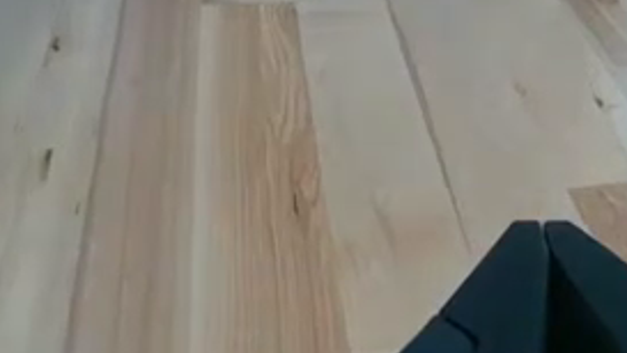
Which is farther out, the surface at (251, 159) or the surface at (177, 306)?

The surface at (251, 159).

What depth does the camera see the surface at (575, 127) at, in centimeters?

29.7 centimetres.

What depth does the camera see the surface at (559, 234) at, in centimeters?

9.7 centimetres.

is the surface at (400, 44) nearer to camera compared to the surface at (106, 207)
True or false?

False.

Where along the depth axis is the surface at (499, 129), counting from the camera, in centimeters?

29.7 centimetres.

